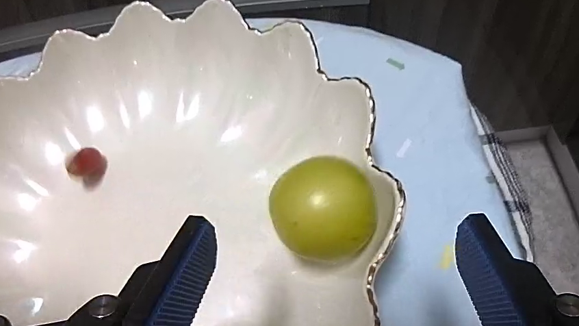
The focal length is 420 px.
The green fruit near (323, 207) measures 4.8 cm across.
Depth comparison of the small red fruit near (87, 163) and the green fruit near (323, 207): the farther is the small red fruit.
